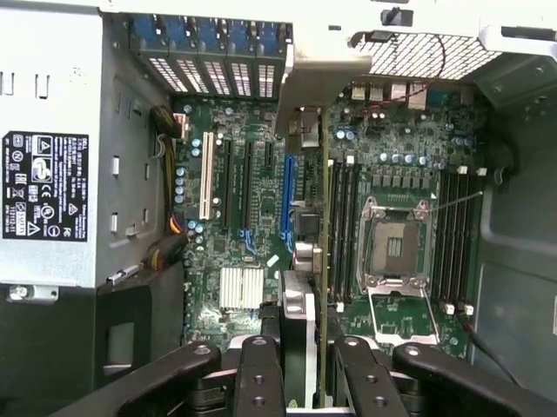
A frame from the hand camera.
Estimate the distance that separates point x=367, y=182 and point x=268, y=27. Measure in cm. Return JSON.
=> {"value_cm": 19}
Could you estimate how far point x=130, y=114 is from the camera, in cm? Return JSON.
=> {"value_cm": 25}
Of point x=137, y=240 and point x=367, y=182, which is a longer way from the camera? Return JSON.
=> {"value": "point x=367, y=182"}
Could you estimate how far point x=244, y=73 is from the camera, in cm? Return JSON.
=> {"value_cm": 28}
I need to know: is point x=226, y=368 over 5cm from the camera? Return JSON.
=> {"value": true}
So how far away from us is point x=268, y=27 in this picture, in cm? Return JSON.
=> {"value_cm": 22}
